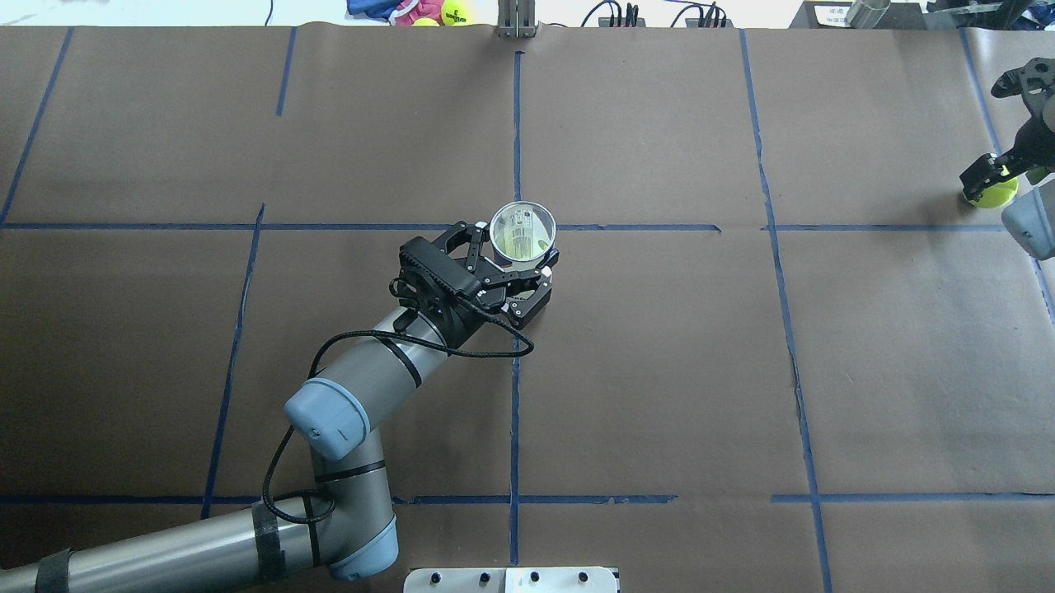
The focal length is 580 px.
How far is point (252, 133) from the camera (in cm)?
95.1
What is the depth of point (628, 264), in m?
0.882
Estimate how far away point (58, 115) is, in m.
0.963
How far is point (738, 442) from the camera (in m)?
0.787
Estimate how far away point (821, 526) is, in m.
0.747
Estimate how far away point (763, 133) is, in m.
0.964
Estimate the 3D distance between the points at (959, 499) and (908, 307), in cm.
26.9
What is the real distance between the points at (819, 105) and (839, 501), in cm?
64.3
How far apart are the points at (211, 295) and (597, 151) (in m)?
0.635
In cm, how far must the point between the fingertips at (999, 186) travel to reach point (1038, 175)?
4.8
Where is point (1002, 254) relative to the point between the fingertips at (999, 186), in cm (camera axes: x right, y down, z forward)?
1.6, 10.3, 1.3
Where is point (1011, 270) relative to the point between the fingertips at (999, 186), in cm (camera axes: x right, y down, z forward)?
2.0, 12.8, 0.2
